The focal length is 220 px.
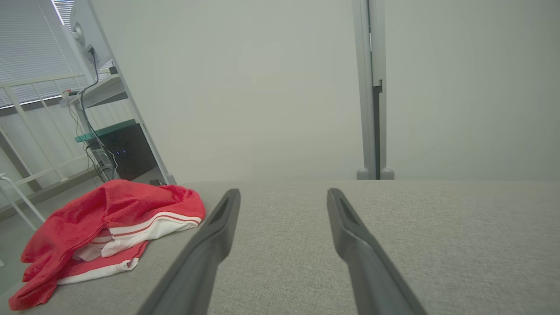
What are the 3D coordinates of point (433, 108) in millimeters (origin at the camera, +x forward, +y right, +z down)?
(542, 391, -171)

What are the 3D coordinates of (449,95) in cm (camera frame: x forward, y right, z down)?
(51.4, 41.4, -19.6)

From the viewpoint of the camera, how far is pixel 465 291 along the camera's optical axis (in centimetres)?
17.0

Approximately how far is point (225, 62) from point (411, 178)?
27.61 inches

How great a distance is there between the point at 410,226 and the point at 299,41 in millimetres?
569

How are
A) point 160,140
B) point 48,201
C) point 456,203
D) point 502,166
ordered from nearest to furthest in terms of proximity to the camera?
point 456,203
point 502,166
point 160,140
point 48,201

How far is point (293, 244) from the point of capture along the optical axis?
26.5cm

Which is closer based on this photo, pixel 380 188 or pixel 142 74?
pixel 380 188

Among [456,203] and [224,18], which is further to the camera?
[224,18]

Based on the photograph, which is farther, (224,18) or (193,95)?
(193,95)

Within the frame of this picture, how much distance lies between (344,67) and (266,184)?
1.305ft

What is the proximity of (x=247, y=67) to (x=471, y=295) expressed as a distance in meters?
0.741

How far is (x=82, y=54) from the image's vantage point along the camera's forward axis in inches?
48.60

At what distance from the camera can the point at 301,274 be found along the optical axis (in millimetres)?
221

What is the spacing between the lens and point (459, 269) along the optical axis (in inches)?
7.46

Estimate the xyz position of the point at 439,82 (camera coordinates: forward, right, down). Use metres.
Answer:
(0.512, 0.386, -0.227)

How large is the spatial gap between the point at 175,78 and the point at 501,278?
1.003 metres

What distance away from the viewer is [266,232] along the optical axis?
0.977ft

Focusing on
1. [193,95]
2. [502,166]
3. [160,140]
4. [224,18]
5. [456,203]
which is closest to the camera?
[456,203]

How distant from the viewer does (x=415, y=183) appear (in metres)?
0.358

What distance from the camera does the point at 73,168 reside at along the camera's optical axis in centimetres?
246.4

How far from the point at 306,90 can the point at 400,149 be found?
32.8 centimetres

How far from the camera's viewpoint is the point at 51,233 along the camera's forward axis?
0.309 meters
